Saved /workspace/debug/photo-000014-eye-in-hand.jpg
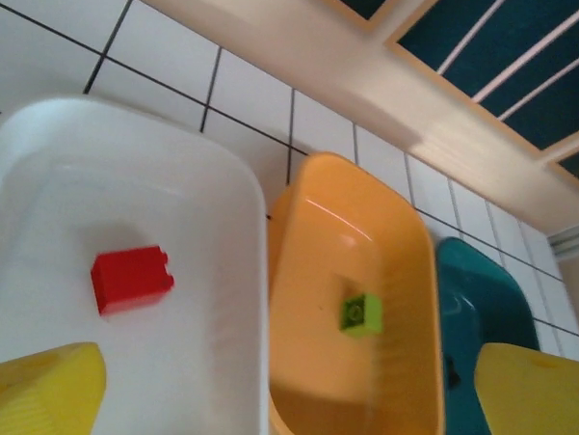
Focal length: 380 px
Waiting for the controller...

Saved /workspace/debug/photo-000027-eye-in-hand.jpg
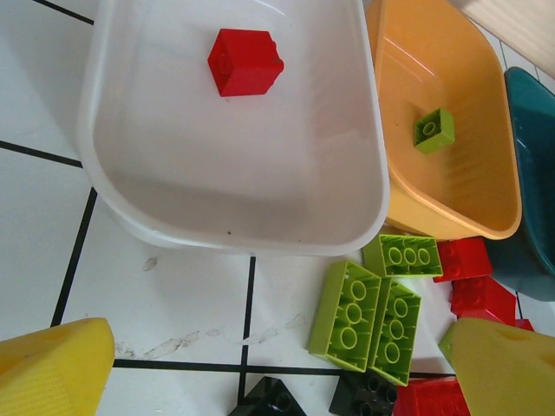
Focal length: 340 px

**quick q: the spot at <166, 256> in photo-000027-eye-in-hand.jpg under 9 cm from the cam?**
No

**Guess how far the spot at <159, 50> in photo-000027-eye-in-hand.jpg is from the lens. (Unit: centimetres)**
23.4

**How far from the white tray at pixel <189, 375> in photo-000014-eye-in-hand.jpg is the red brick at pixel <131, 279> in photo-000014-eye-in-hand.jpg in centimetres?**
7.8

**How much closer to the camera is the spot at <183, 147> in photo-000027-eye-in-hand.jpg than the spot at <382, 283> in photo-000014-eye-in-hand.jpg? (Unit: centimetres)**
17.6

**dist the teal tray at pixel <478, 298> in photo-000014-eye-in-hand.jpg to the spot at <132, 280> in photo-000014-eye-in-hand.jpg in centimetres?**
40.9

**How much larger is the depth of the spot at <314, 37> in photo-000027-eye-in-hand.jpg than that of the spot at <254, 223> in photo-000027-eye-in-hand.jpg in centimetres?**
6.4

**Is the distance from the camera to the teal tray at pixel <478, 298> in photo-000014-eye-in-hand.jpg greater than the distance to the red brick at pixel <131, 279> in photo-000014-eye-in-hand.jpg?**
Yes

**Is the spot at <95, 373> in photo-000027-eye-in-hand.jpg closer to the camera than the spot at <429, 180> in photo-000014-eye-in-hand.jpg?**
Yes

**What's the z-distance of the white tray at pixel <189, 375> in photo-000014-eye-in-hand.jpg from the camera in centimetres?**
25.2

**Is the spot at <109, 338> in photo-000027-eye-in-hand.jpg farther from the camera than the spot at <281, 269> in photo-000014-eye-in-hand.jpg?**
No

